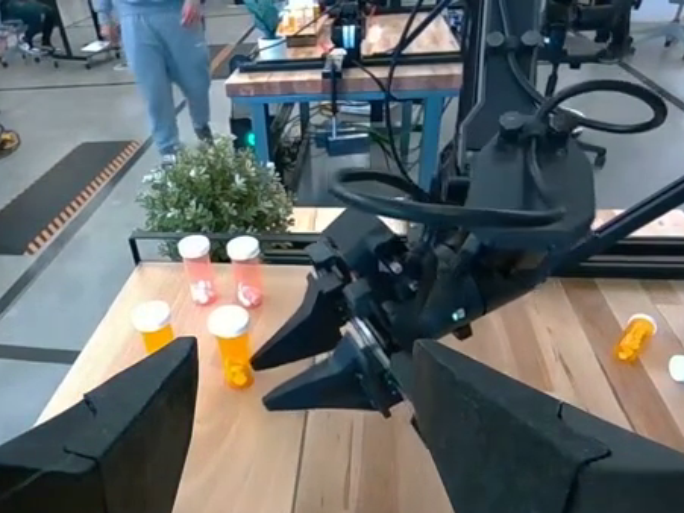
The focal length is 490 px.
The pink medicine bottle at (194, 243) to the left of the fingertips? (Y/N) Y
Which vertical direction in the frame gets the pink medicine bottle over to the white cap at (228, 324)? down
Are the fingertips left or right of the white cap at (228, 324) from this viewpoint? right
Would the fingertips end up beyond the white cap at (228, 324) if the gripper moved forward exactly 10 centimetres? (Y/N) N
